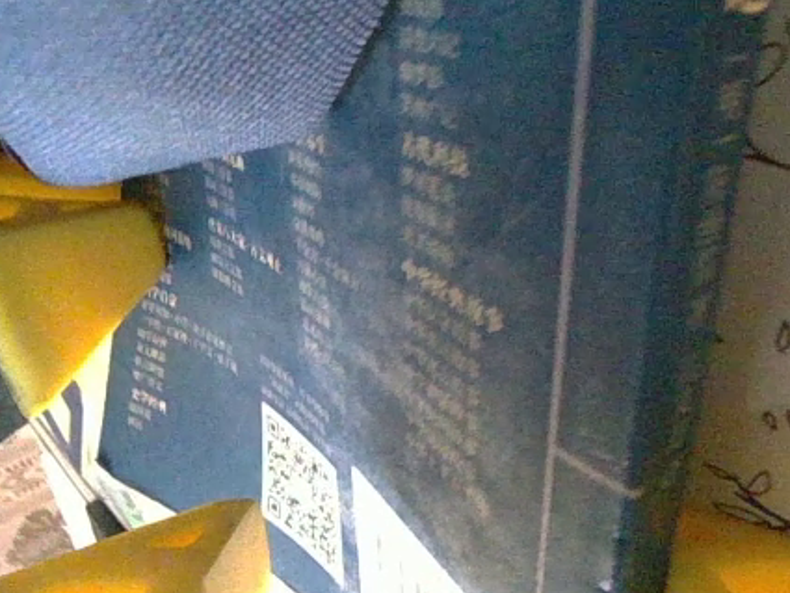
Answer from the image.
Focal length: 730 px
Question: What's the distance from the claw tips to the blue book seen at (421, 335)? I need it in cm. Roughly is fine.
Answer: 3cm.

